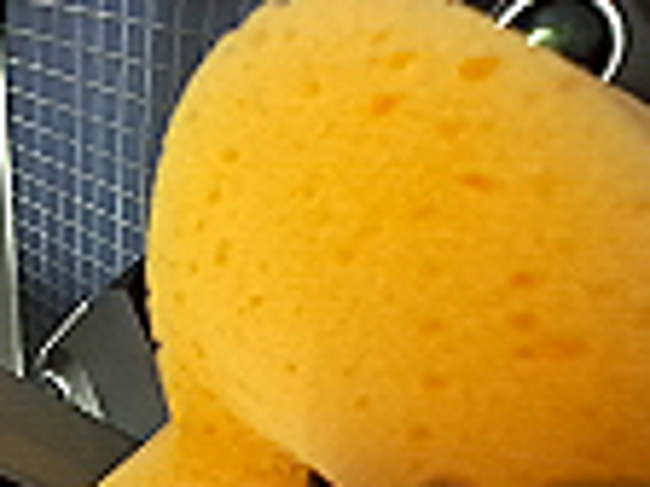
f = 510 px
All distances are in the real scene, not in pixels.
Input: Distance, the point at (84, 472) to the point at (113, 373)?
Output: 25.6cm
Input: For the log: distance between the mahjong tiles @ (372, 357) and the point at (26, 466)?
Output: I don't see the mahjong tiles anywhere in the frame.
Input: How far off is the floor tiles @ (84, 101) from whoever took this picture?
Output: 76.5cm
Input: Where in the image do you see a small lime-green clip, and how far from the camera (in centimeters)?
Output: I can't spot any small lime-green clip.
Input: For this image, determine the depth of the point at (153, 37).
Output: 66.6cm
